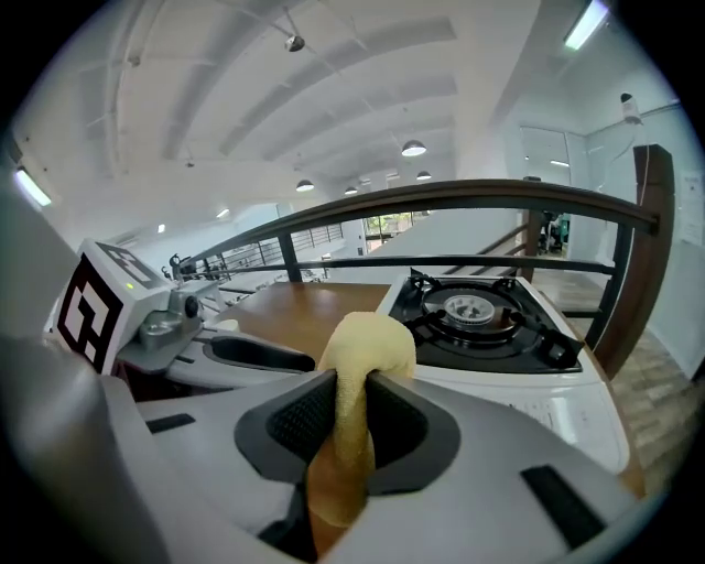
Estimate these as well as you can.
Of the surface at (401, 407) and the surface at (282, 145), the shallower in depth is the surface at (401, 407).
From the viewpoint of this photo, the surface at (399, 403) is 70 millimeters away.
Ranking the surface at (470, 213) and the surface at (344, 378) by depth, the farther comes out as the surface at (470, 213).
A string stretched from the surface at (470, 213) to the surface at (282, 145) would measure 4810 millimeters.
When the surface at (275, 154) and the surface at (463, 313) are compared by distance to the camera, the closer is the surface at (463, 313).
